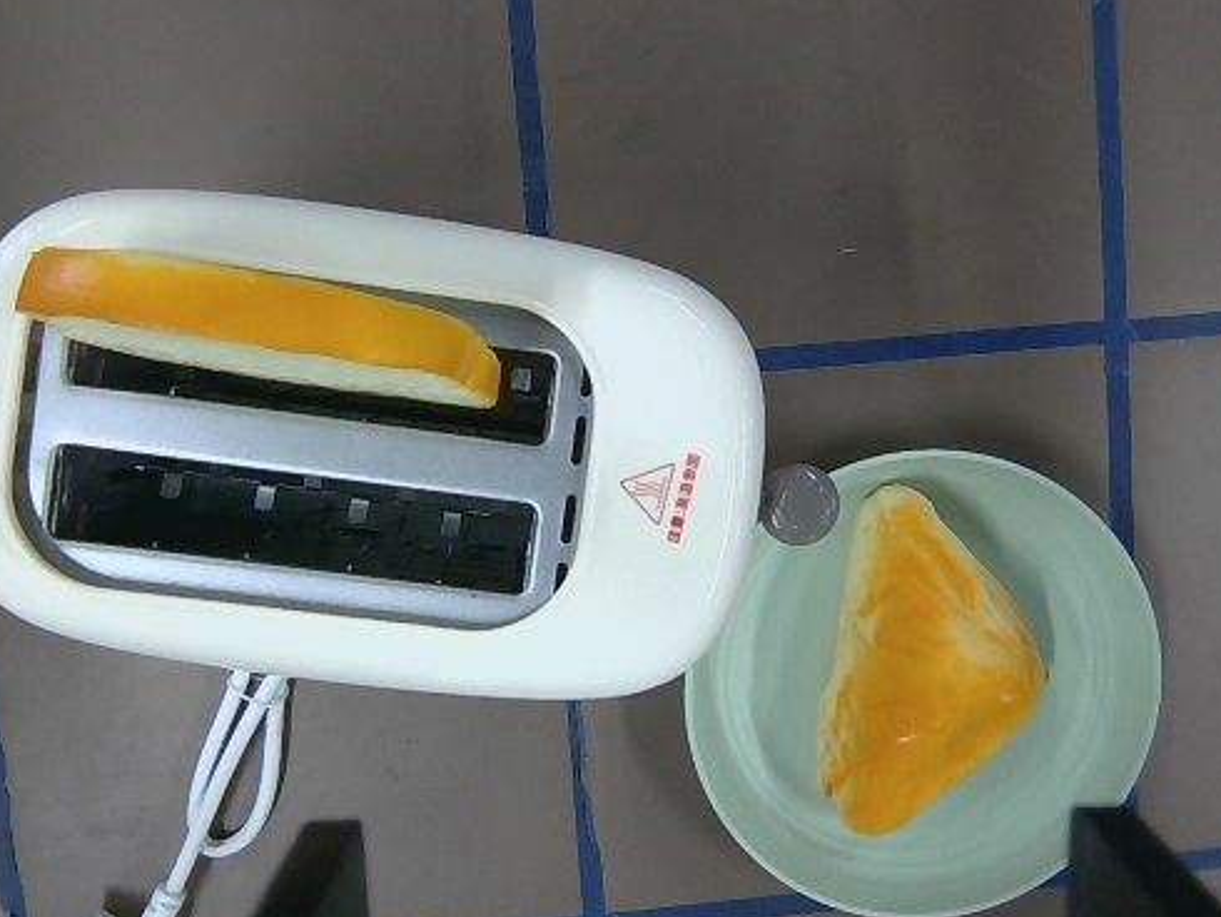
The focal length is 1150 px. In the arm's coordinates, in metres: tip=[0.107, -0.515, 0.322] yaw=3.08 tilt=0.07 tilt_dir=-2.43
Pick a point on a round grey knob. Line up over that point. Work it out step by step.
Round grey knob: at (798, 492)
Going straight down, the gripper lands at: (642, 604)
Error right in the image ≈ 0.048 m
Error up in the image ≈ 0.027 m
Image right, in the arm's axes = (cos(yaw), sin(yaw)) = (cos(3.08), sin(3.08)) = (-0.998, 0.062)
Image up, in the arm's axes = (-sin(yaw), cos(yaw)) = (-0.062, -0.998)
Move = error right × image right + error up × image up = 0.048 × (-0.998, 0.062) + 0.027 × (-0.062, -0.998) = (-0.050, -0.024) m
New position = tip + move = (0.107, -0.515) + (-0.050, -0.024) = (0.057, -0.539) m
Length of the move = √((-0.050)² + (-0.024)²) = 0.055 m
Lined up already (within 0.02 m)? 0.055 ≥ 0.02, so no
